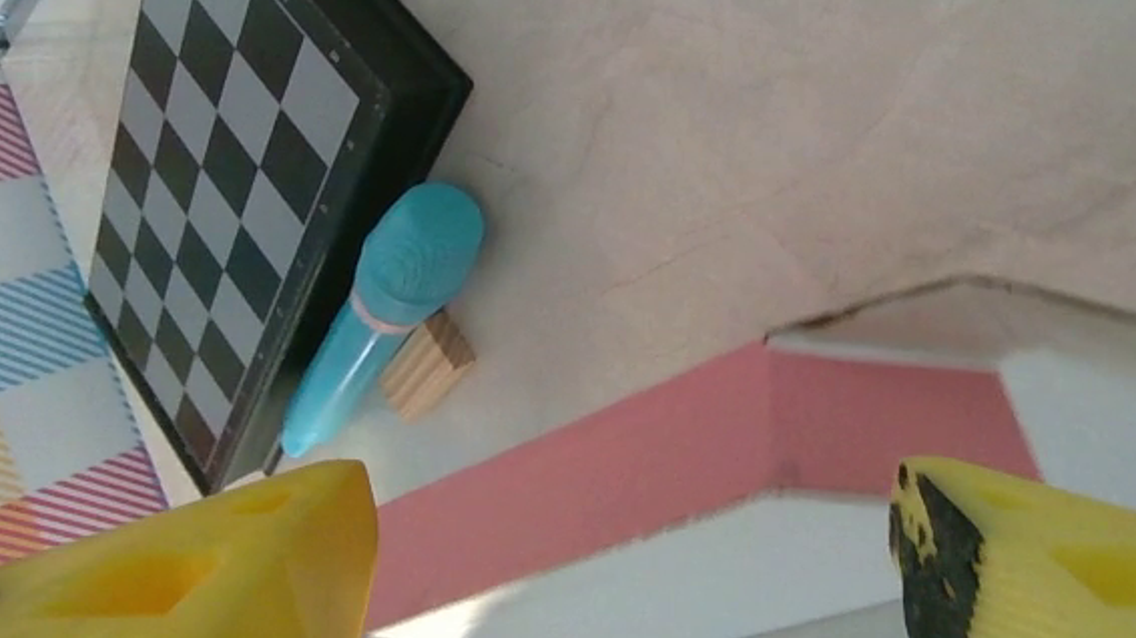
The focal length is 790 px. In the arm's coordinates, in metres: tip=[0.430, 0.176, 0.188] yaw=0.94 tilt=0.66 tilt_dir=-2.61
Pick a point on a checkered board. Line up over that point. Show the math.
Checkered board: pixel (290, 99)
Where the gripper would land: (968, 217)
Offset right in the image ≈ -0.273 m
Offset up in the image ≈ 0.027 m
Image right, in the arm's axes = (cos(yaw), sin(yaw)) = (cos(0.94), sin(0.94)) = (0.590, 0.808)
Image up, in the arm's axes = (-sin(yaw), cos(yaw)) = (-0.808, 0.590)
Move = offset right × image right + offset up × image up = -0.273 × (0.590, 0.808) + 0.027 × (-0.808, 0.590) = (-0.183, -0.205) m
Goal = tip + move = (0.430, 0.176) + (-0.183, -0.205) = (0.247, -0.029) m
Distance to move = √((-0.183)² + (-0.205)²) = 0.275 m
Lined up before the move (within 0.02 m)? 0.275 ≥ 0.02, so no
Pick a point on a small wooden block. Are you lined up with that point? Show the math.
Small wooden block: pixel (436, 356)
Where the gripper would land: (968, 217)
Offset right in the image ≈ -0.225 m
Offset up in the image ≈ -0.094 m
Image right, in the arm's axes = (cos(yaw), sin(yaw)) = (cos(0.94), sin(0.94)) = (0.590, 0.808)
Image up, in the arm's axes = (-sin(yaw), cos(yaw)) = (-0.808, 0.590)
Move = offset right × image right + offset up × image up = -0.225 × (0.590, 0.808) + (-0.094) × (-0.808, 0.590) = (-0.057, -0.237) m
Goal = tip + move = (0.430, 0.176) + (-0.057, -0.237) = (0.373, -0.061) m
Distance to move = √((-0.057)² + (-0.237)²) = 0.244 m
Lined up (within 0.02 m)? 0.244 ≥ 0.02, so no
